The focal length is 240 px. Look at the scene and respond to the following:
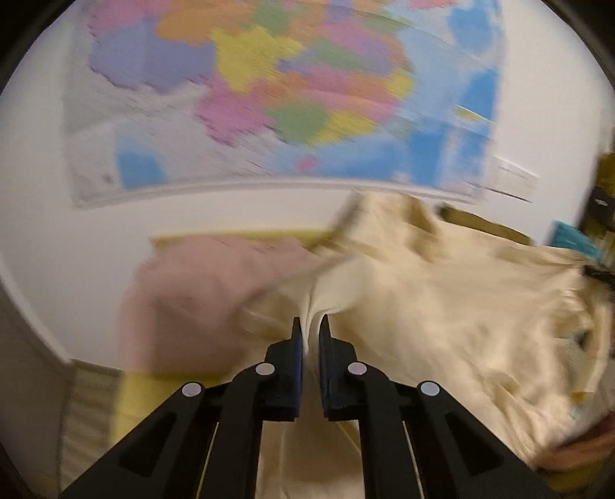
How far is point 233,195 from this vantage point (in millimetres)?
401

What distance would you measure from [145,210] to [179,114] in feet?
0.647

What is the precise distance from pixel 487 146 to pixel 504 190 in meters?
0.149

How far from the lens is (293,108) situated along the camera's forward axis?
333mm

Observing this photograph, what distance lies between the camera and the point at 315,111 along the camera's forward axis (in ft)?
1.103

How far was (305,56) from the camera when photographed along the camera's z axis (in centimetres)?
26.8

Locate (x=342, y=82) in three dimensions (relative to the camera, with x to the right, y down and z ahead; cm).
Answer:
(5.8, -28.7, 30.1)

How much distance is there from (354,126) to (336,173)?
0.302ft

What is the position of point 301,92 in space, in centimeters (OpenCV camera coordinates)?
(-0.9, -27.0, 31.3)

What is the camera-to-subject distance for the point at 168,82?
0.271m

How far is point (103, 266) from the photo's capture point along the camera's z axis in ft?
1.346

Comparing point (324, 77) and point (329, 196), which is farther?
point (329, 196)

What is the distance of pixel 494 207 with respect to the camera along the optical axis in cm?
46.6

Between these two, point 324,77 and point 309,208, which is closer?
point 324,77

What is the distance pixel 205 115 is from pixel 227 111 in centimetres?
4.1

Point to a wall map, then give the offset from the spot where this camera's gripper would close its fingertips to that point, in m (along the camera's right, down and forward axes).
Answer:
(269, 96), offset (-0.060, -0.298, 0.183)

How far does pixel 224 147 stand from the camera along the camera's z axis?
0.362 meters
